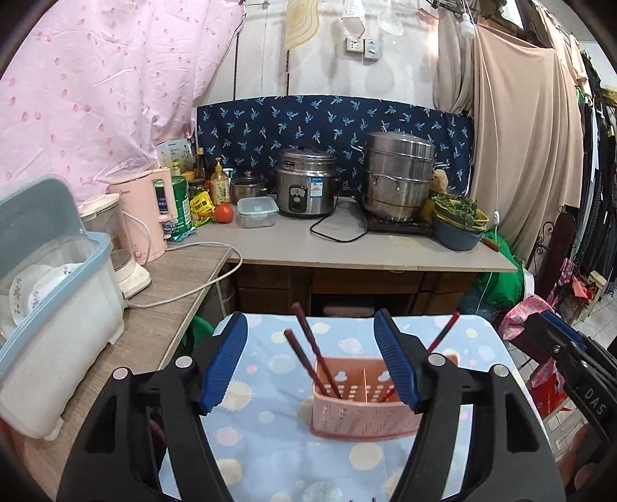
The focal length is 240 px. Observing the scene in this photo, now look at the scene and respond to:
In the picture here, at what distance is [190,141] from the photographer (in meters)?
1.042

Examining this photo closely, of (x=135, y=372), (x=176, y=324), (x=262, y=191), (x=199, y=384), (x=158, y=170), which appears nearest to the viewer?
(x=199, y=384)

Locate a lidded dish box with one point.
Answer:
(58, 309)

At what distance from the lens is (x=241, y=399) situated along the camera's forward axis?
33.4 centimetres

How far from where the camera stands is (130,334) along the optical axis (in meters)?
0.341

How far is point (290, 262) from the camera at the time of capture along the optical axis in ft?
2.215

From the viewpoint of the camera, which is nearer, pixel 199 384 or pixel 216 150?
pixel 199 384

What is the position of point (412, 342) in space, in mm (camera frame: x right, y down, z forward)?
(42, 38, 86)

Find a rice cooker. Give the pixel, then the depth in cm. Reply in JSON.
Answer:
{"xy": [307, 185], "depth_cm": 87.2}

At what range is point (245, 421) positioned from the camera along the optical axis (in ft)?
0.976

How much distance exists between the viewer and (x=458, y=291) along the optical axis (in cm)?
87.6

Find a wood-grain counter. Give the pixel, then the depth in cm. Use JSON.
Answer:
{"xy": [154, 321], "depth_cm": 38.6}

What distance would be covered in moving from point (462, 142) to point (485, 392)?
4.265 ft

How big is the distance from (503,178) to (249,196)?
1312mm

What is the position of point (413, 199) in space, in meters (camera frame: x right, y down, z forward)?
(0.387, -0.190, 0.808)

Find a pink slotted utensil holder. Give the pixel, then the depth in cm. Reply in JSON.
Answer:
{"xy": [363, 406], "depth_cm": 20.8}

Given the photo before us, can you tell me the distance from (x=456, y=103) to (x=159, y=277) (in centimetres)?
148.6

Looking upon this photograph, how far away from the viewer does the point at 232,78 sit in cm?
97.7

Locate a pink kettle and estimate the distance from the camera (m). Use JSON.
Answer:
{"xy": [149, 209], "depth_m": 0.534}

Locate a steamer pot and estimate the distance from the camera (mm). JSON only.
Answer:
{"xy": [399, 176], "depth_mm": 764}

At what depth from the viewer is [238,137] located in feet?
3.486

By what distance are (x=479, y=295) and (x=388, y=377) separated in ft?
3.046

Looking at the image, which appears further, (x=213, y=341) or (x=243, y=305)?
(x=243, y=305)
